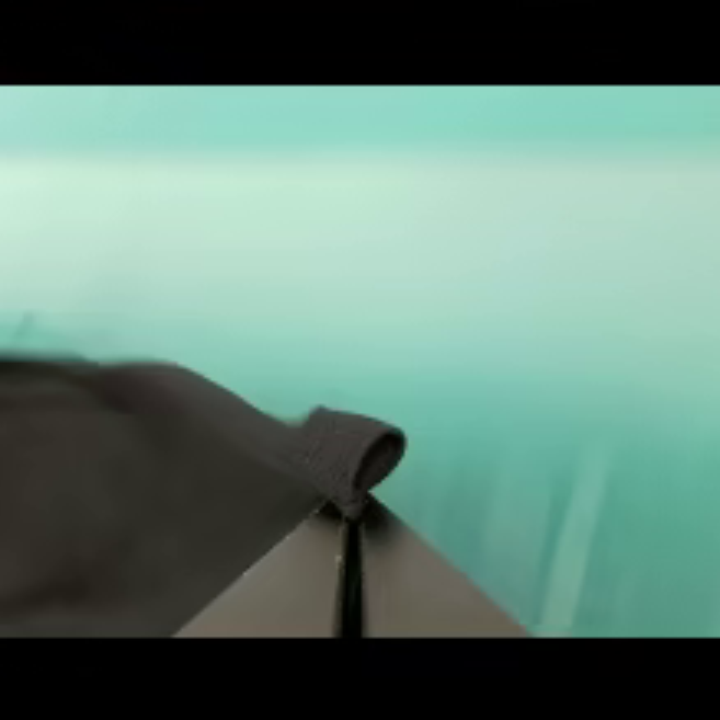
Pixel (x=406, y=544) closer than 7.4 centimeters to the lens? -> No
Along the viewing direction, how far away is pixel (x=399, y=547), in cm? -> 13.6 centimeters
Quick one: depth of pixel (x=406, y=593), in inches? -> 4.6 inches
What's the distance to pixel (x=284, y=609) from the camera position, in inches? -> 4.3 inches
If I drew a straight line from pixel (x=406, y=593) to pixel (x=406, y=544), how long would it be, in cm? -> 1.9 centimeters
